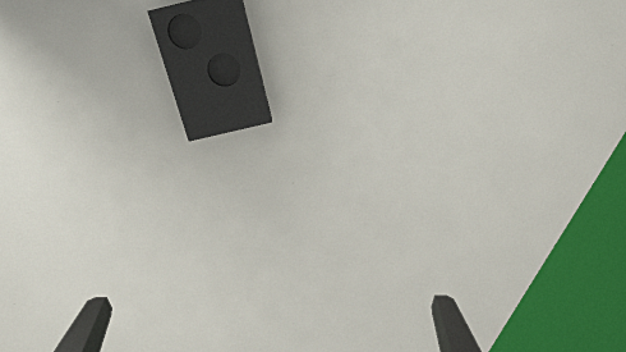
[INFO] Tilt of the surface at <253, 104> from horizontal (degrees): 0°
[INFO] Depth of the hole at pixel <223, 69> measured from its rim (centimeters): 0.6 centimeters
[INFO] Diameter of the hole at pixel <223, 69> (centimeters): 1.9 centimeters
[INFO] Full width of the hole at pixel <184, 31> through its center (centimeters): 1.9 centimeters
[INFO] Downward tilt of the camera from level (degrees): 70°
